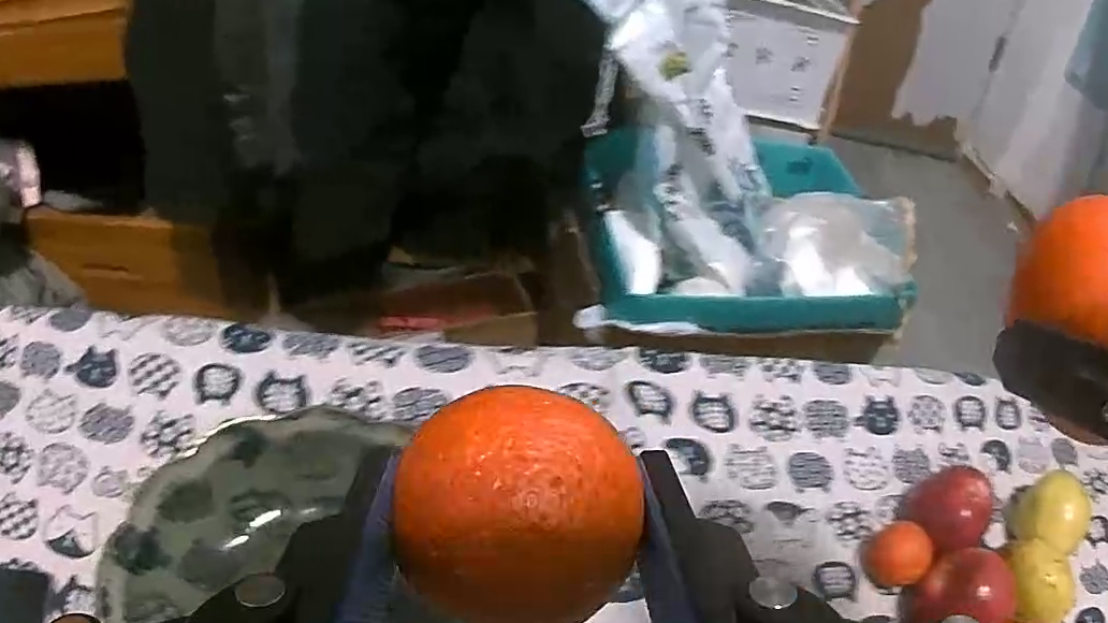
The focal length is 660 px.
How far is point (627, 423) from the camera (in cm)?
42.7
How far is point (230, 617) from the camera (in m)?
0.07
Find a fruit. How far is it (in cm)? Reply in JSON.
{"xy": [518, 503], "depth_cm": 9.2}
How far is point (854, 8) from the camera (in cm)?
71.0
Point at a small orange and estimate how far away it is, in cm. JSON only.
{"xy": [900, 552], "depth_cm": 35.6}
